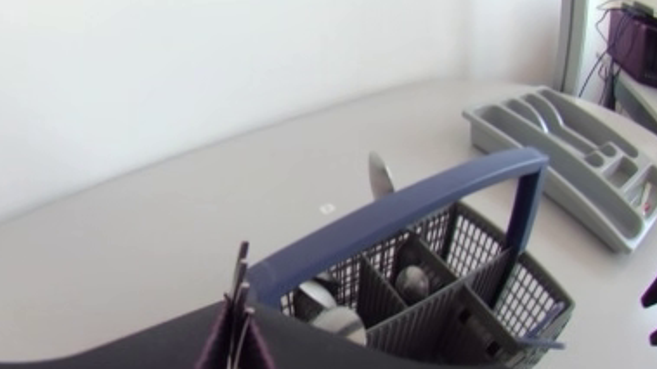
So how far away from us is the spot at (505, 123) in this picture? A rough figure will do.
64 cm
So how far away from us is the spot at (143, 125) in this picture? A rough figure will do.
61 cm
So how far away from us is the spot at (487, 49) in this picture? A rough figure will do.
100 cm
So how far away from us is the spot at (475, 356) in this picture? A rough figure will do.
26 cm
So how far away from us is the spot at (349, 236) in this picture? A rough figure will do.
17 cm
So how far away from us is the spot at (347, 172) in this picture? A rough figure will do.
59 cm
